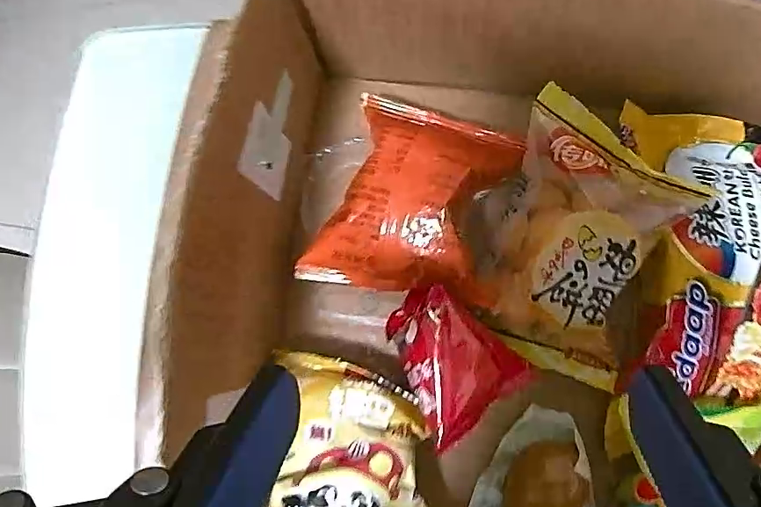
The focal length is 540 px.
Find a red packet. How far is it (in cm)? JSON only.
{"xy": [458, 363], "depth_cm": 21.0}
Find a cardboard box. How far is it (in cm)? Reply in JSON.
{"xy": [247, 244], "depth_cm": 20.6}
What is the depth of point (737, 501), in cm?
6.6
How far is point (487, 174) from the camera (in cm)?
23.8
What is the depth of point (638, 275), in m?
0.247
